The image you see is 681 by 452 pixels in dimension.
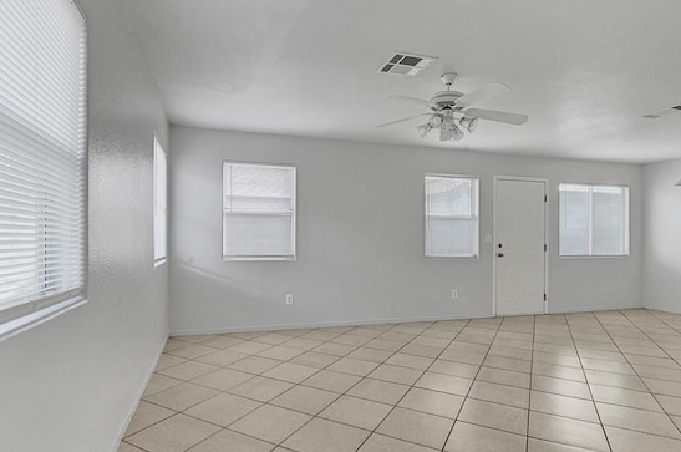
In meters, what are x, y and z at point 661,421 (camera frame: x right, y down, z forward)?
(2.07, 1.27, 2.71)

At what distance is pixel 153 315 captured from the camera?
3517 mm

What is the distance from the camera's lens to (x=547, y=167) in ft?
21.7

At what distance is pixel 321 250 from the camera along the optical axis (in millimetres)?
5366

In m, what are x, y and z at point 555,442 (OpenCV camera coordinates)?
(1.24, 1.25, 2.39)

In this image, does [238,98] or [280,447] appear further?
[238,98]

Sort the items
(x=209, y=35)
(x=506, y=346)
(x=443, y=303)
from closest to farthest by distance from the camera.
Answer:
1. (x=209, y=35)
2. (x=506, y=346)
3. (x=443, y=303)

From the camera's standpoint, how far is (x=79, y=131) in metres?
1.68

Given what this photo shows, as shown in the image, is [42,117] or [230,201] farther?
[230,201]

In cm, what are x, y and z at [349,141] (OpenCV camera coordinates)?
(11, -113, 555)

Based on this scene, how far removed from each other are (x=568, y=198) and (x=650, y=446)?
5.12 metres

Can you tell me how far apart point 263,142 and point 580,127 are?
146 inches

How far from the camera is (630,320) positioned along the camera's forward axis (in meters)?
6.12

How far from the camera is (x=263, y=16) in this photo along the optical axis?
2.43m

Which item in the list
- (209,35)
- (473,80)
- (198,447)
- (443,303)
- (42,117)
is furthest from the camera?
(443,303)

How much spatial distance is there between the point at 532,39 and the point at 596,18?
35 cm

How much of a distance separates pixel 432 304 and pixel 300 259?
2.06 meters

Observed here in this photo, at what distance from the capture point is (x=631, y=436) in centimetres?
249

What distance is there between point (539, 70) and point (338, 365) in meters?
2.95

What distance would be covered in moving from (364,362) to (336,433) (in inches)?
57.5

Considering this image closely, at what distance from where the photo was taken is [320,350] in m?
4.28

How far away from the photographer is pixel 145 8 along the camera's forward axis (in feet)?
7.63

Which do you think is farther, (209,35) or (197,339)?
(197,339)
